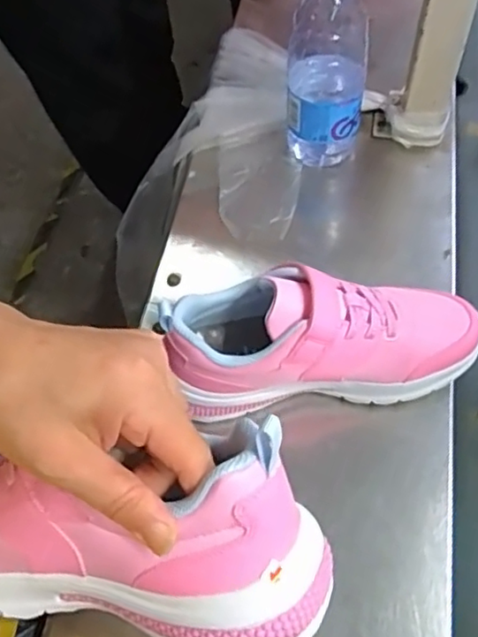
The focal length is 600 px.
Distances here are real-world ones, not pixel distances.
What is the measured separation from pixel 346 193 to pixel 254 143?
4.42 inches

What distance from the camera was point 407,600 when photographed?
410 millimetres

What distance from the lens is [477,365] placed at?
0.528m

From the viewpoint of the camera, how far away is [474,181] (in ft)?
2.131

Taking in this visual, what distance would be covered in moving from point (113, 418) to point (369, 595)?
10.63 inches

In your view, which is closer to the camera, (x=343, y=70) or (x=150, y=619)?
(x=150, y=619)

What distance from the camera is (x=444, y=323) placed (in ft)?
1.490

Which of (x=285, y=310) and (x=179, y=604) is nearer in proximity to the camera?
(x=179, y=604)

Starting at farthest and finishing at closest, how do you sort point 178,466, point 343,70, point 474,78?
point 474,78 → point 343,70 → point 178,466

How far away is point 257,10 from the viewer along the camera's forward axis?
0.860 metres

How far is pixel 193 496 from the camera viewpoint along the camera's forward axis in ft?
0.831

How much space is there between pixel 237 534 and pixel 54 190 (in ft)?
5.358

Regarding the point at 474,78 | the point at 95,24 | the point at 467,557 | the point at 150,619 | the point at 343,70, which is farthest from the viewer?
the point at 95,24

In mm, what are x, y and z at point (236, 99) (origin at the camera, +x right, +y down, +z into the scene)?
(-3, -248, 680)

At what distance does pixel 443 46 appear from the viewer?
1.792 feet

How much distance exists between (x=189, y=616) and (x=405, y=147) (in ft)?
1.734

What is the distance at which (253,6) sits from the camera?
0.861 metres

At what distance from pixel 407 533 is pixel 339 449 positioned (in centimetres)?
8.0

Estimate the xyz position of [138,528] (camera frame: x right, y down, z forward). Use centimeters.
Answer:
(-4.2, 8.7, 24.9)

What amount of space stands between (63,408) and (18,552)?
0.376 feet

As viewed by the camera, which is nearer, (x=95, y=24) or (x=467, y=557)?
(x=467, y=557)

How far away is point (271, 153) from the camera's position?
64.4 centimetres

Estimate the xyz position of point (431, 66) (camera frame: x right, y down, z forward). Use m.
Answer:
(0.181, -0.237, 0.567)
